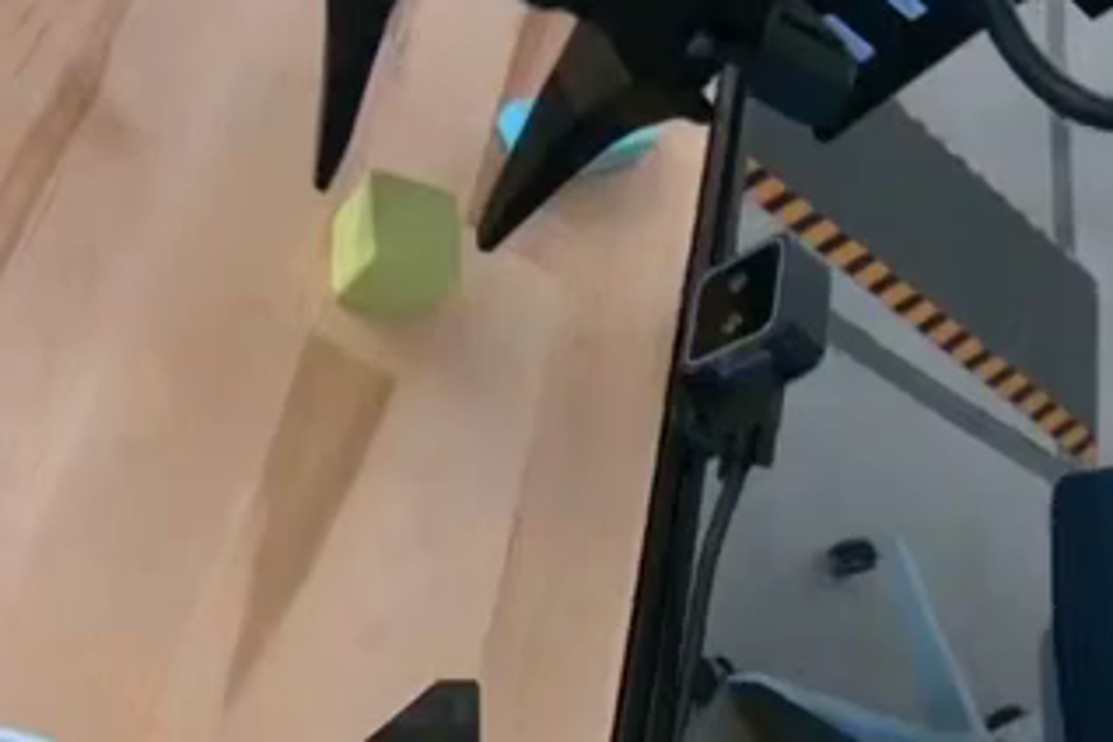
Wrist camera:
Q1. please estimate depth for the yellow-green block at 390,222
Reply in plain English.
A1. The yellow-green block at 390,222 sits 33.8 centimeters from the camera.

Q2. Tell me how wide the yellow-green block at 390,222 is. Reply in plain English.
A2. The span of the yellow-green block at 390,222 from edge to edge is 3.9 centimeters.

